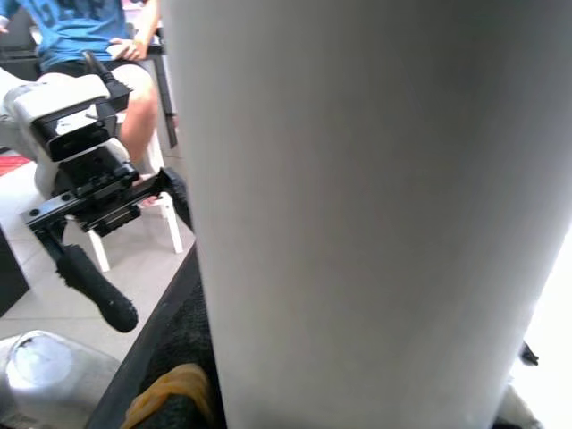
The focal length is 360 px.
What distance is the spot at pixel [384, 231] from the camera at? Round it.
Somewhere near 2 in.
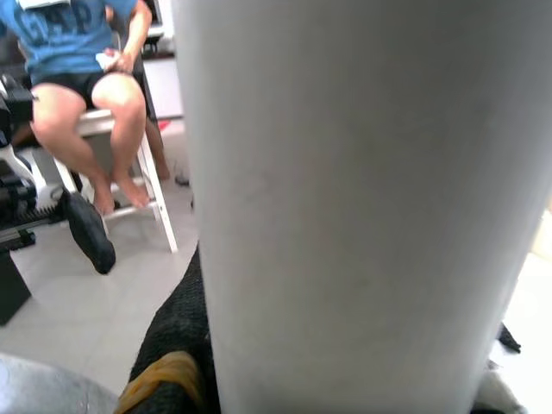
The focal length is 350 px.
What distance is the spot at pixel [389, 345] from the camera at? Round it.
Somewhere near 2 in.
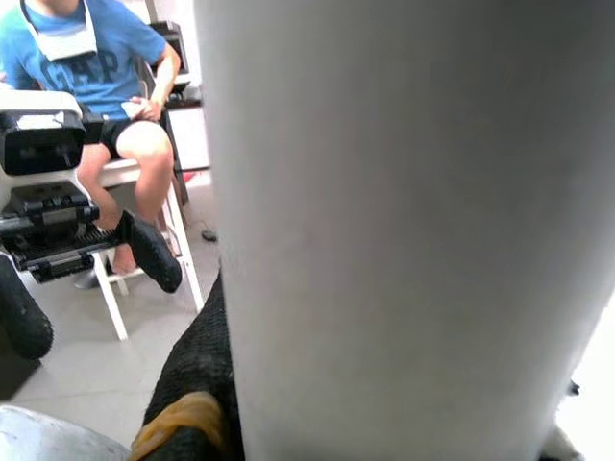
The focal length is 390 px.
What distance is the spot at pixel [24, 58] from the camera at? Round it.
Somewhere near 43 in.
